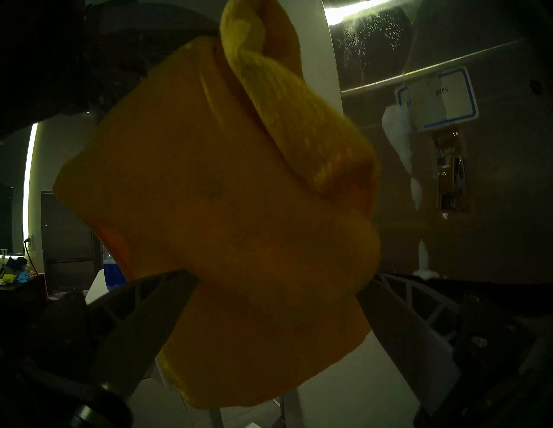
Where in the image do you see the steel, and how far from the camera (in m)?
[416,188], 0.215 m

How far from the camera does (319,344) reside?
0.12m

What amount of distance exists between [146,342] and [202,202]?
0.192 ft

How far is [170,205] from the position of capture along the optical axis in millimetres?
94

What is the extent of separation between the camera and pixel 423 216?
0.21 m

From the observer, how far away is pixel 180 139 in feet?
0.31

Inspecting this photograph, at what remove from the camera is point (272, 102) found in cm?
7.4

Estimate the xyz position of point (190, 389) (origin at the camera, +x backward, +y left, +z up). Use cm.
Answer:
(-10.6, 4.8, -10.4)

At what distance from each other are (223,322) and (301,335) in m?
0.04

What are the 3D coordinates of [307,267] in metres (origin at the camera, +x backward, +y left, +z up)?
(-0.083, -0.014, -0.022)

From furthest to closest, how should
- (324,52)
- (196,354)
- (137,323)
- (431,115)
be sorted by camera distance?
(324,52) > (431,115) > (196,354) > (137,323)

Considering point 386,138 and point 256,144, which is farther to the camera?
point 386,138

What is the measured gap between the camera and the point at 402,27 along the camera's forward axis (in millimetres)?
200

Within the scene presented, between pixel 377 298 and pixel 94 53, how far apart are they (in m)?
0.19

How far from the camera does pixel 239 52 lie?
7.6 cm

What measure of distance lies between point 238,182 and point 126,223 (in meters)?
0.06

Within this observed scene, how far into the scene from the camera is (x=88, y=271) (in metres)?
1.42
